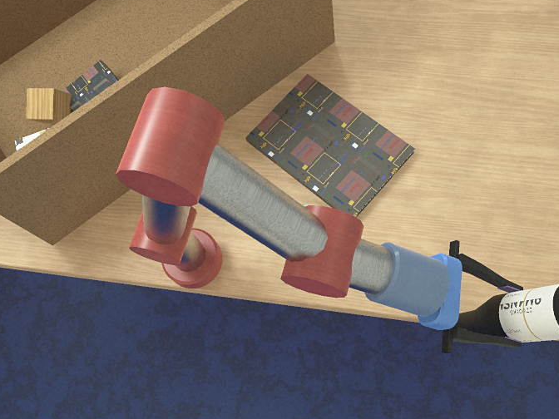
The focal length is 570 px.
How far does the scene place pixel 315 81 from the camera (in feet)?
3.23

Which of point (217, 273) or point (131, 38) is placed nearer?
point (217, 273)

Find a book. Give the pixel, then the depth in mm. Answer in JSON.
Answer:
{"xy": [330, 146], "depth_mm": 937}

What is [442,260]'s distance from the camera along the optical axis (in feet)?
2.07

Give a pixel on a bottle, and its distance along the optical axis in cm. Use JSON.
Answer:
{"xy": [549, 313], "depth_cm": 60.9}

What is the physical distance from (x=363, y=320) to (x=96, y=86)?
1.10m

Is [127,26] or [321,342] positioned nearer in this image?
[127,26]

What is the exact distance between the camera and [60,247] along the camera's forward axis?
0.95m

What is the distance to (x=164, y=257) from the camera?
745mm

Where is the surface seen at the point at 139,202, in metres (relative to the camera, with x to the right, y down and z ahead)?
(-0.235, -0.012, 0.963)

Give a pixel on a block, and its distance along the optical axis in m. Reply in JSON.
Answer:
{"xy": [47, 105], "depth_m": 0.962}

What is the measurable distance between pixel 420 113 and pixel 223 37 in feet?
1.14

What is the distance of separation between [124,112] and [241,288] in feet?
1.03

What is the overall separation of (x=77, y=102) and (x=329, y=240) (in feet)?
2.09

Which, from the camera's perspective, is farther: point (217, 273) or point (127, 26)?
point (127, 26)

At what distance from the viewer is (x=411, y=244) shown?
87.4 centimetres

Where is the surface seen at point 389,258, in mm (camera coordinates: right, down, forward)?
(114, 51, 589)

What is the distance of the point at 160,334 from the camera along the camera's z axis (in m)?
1.82

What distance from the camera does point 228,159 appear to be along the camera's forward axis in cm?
48.9

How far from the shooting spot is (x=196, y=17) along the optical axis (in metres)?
1.08
